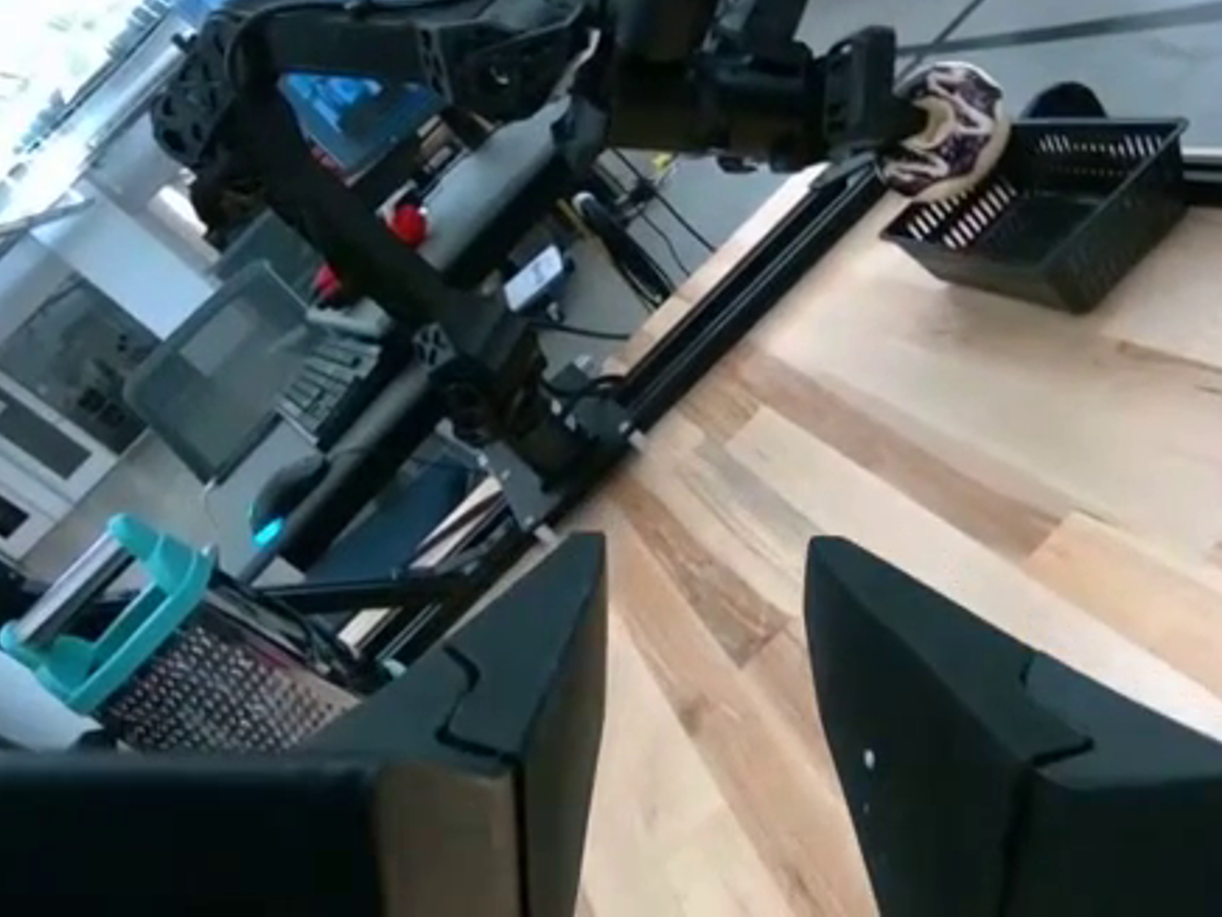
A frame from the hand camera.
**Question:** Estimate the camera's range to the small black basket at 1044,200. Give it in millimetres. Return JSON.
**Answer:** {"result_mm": 600}

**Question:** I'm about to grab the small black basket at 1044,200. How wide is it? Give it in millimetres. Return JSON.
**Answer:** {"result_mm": 167}

